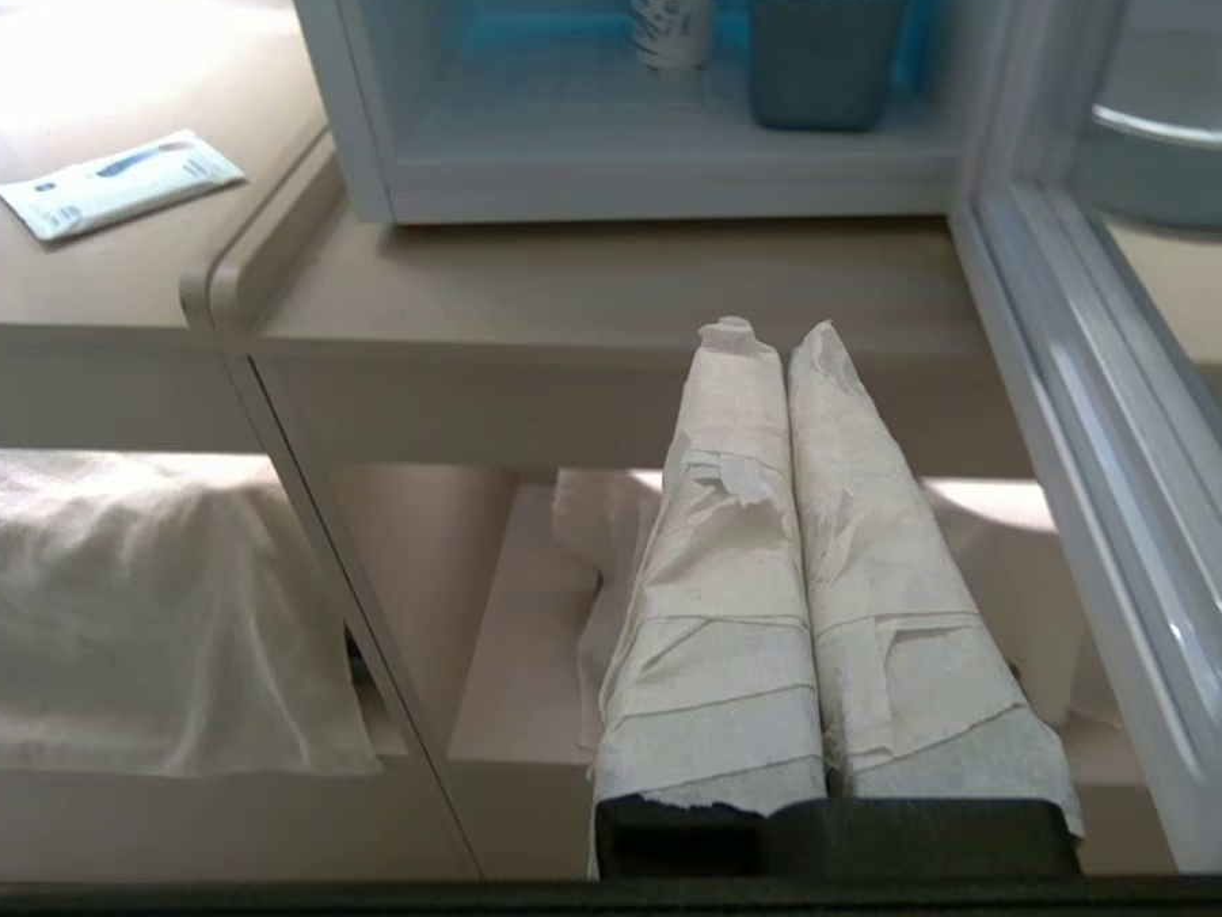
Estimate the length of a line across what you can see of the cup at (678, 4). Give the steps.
True size ~ 5.3 cm
Edges: (629, 4), (715, 4)
Size in the image = 715 - 629 = 86 px
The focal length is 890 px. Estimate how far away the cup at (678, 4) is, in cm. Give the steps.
Distance = focal length * true size / size in the image = 890 * 5.3 / 86 = 54.8 cm
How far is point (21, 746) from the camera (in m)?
0.82
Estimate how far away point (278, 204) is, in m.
0.51
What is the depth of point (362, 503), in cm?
61.8
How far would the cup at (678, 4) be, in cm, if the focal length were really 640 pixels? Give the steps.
Distance = focal length * true size / size in the image = 640 * 5.3 / 86 = 39.4 cm
